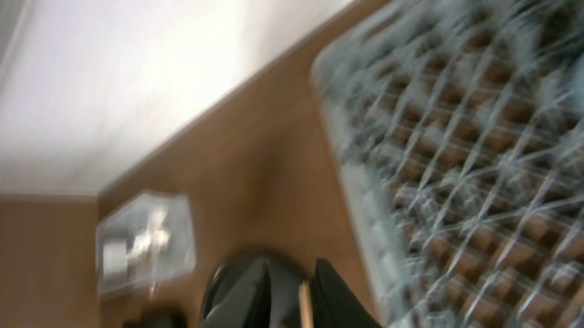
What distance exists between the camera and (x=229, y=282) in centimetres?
62.2

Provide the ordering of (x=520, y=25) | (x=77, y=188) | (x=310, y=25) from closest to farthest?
1. (x=520, y=25)
2. (x=310, y=25)
3. (x=77, y=188)

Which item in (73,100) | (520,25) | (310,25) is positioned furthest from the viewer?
(73,100)

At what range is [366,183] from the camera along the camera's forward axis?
402 millimetres

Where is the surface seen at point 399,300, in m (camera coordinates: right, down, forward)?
(0.136, 0.170, 0.365)

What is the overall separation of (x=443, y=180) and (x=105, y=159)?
899 mm

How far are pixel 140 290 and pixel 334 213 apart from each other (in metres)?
0.684

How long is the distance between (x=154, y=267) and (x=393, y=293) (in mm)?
613

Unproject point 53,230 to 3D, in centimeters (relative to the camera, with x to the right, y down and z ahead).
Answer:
(-80.2, 22.8, 99.5)

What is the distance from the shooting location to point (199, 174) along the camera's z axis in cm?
73.9

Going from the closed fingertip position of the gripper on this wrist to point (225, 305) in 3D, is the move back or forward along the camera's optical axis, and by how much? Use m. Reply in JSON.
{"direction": "back", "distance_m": 0.031}

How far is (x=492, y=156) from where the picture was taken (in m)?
0.351

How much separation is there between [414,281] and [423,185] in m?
0.127

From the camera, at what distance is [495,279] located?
340 millimetres

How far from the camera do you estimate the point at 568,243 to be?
1.003ft

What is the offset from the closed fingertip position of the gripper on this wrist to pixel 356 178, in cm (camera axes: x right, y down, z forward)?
(8.8, -1.5, 29.3)

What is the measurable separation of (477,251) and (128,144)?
2.757ft

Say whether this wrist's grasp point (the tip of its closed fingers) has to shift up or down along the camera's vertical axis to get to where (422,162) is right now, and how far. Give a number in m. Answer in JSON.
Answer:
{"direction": "up", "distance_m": 0.035}

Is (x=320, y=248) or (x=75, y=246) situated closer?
(x=320, y=248)

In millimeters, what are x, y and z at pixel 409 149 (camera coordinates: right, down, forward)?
(169, -19, 417)

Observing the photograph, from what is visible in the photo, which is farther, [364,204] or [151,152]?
[151,152]

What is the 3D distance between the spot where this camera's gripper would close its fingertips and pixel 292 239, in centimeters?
45.9

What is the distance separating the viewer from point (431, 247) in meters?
0.381

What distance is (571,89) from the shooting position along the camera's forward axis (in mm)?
314

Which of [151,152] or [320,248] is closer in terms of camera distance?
[320,248]

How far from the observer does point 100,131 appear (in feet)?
2.406

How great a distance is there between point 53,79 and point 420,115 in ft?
2.077
